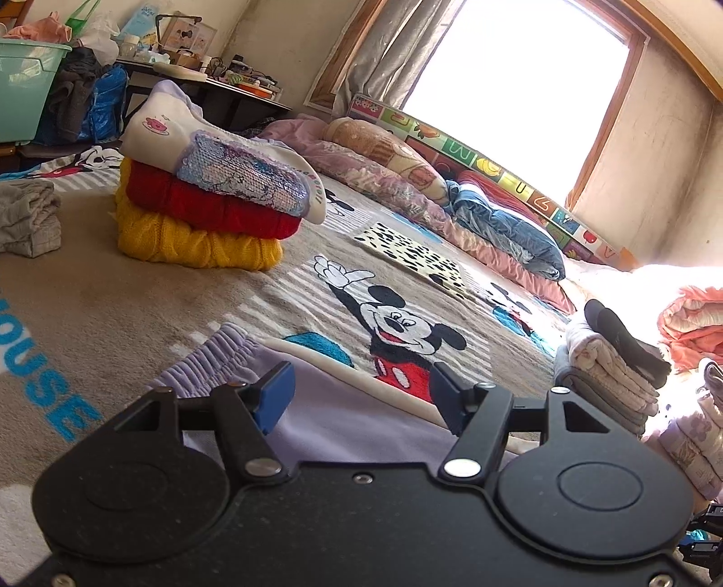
Input: Could you tell me how far apart the beige cartoon-mouse carpet @ x=135, y=289 and the gathered elastic waistband @ x=212, y=361 really are? Answer in a sentence.
Output: My estimate is 141 mm.
Input: What's the range from the camera to the spot at pixel x=575, y=95? Tell me briefly.
Output: Close to 1327 mm.
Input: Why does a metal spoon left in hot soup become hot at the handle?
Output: Metal conducts heat well, so warmth travels from the soup up through the spoon.
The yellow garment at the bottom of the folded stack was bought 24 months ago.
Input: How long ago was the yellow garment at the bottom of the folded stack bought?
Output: 24 months ago
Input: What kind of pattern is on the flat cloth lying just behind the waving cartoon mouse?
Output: It has dark spots scattered over a pale background.
Input: Which of these is closer to the viewer: the gathered elastic waistband @ x=212, y=361 or the spot at pixel x=581, y=368? Tell me briefly.
Output: the gathered elastic waistband @ x=212, y=361
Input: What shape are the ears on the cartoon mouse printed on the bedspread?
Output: Round
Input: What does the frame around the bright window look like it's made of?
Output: The window frame looks like it is made of wood.
Input: The red knit sweater @ x=213, y=202: how much farther than the beige cartoon-mouse carpet @ x=135, y=289? Tell me briefly.
Output: Roughly 49 mm farther from the camera.
